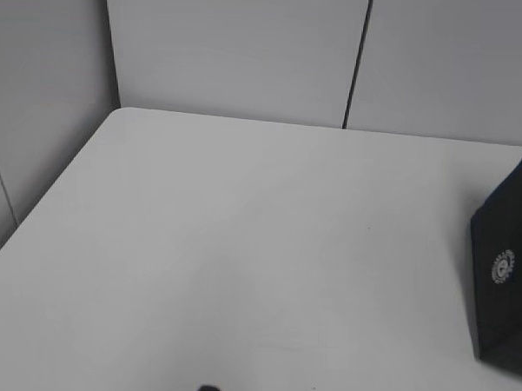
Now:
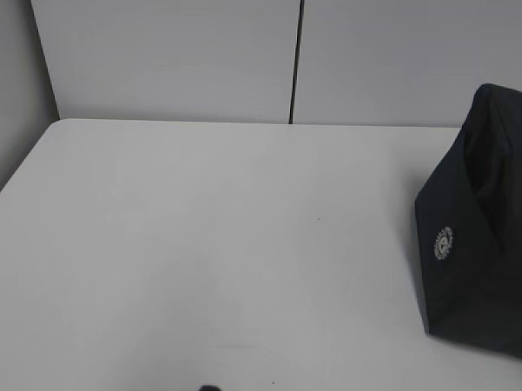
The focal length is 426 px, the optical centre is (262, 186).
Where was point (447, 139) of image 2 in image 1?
[513, 157]
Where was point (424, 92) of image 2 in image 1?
[489, 106]
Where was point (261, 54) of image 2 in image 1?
[321, 56]
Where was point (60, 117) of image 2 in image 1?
[121, 105]
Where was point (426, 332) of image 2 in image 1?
[477, 357]
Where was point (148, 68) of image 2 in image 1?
[208, 63]
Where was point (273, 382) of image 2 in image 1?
[311, 389]
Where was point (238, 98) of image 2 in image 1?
[294, 99]
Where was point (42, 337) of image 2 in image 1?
[92, 315]
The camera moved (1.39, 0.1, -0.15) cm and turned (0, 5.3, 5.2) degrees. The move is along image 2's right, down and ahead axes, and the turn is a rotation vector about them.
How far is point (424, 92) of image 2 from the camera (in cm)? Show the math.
In image 1: (489, 106)
Lens distortion: small
Without the rotation = (489, 106) rotated by (0, -5.3, -5.2) degrees = (433, 92)
Parallax in x = 433 - 424 = 9 px, too small to triangulate
Depth by eye: about 71.5 cm
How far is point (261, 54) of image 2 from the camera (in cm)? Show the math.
In image 1: (321, 56)
Lens distortion: small
Without the rotation = (321, 56) rotated by (0, -5.3, -5.2) degrees = (269, 54)
Parallax in x = 269 - 261 = 8 px, too small to triangulate
Depth by eye: about 67.0 cm
